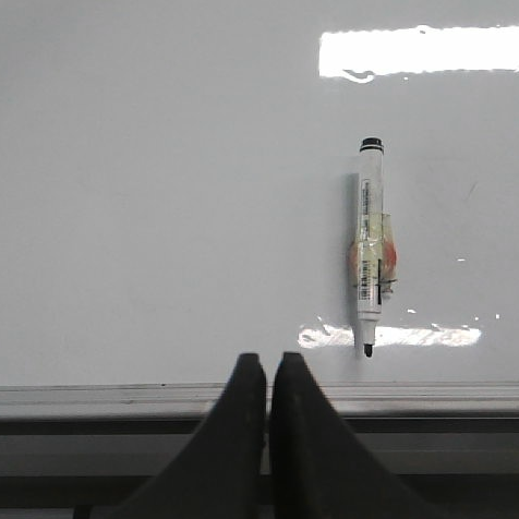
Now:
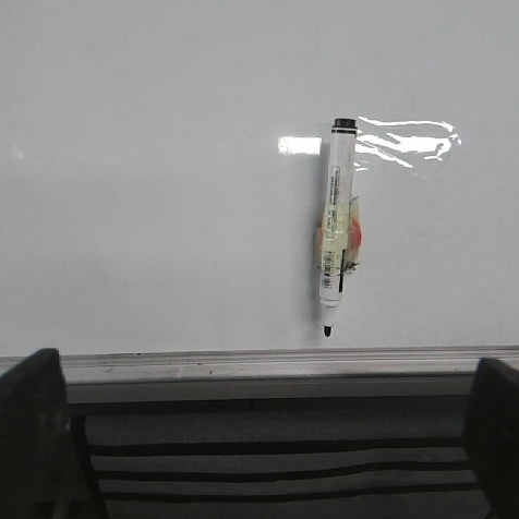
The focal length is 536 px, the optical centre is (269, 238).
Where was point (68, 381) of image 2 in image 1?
[85, 414]
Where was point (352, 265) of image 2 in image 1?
[389, 282]
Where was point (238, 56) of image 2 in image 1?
[272, 103]
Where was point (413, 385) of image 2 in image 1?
[471, 436]
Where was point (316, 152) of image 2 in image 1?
[346, 180]
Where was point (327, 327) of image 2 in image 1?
[368, 345]
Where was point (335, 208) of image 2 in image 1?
[367, 218]
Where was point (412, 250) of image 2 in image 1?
[450, 273]
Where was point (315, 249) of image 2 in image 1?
[350, 268]
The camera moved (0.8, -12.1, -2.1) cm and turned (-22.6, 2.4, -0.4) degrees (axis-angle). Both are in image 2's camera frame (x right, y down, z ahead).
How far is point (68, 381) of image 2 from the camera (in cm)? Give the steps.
Same point in image 1: (85, 414)
Lens distortion: small
With the camera's turn undone = (85, 414) rotated by (22.6, -2.4, 0.4) degrees = (68, 196)
Disparity in y = 196 - 381 = -185 px
Pixels from centre = 196 - 238 = -42 px
Depth = (focal length * move down - pixels from centre * move ahead) / disparity = (536 * (-12.1) - (-42) * (-2.1)) / (-185) = (-6485.6 - 88.2) / (-185) = -6573.8 / (-185) = 35.5 cm
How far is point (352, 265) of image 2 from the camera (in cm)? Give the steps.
Same point in image 1: (389, 282)
Lens distortion: small
With the camera's turn undone = (389, 282) rotated by (22.6, -2.4, 0.4) degrees = (371, 66)
Disparity in y = 66 - 265 = -199 px
Pixels from centre = 66 - 238 = -172 px
Depth = (focal length * move down - pixels from centre * move ahead) / disparity = (536 * (-12.1) - (-172) * (-2.1)) / (-199) = (-6485.6 - 361.2) / (-199) = -6846.8 / (-199) = 34.4 cm
